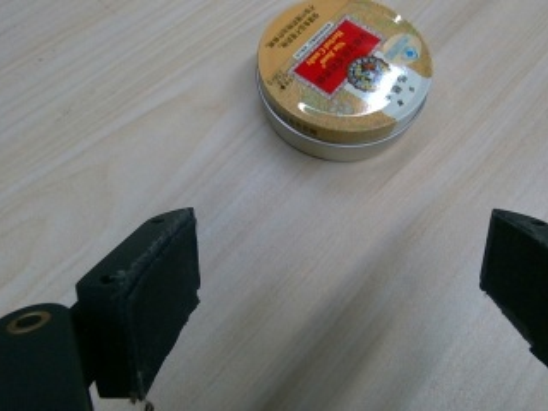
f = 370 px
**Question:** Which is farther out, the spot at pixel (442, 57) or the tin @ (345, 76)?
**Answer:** The spot at pixel (442, 57).

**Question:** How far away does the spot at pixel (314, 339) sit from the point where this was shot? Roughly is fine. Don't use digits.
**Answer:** Thirteen centimetres.

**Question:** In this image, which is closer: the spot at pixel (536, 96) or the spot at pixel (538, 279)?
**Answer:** The spot at pixel (538, 279).

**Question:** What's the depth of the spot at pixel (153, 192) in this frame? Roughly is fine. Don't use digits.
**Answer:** Fifteen centimetres.

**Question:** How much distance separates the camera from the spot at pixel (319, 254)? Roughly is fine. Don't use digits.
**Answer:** Fourteen centimetres.

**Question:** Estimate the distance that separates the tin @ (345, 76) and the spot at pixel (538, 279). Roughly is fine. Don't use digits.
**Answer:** Ten centimetres.

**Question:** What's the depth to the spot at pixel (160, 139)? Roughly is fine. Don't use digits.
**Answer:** Sixteen centimetres.

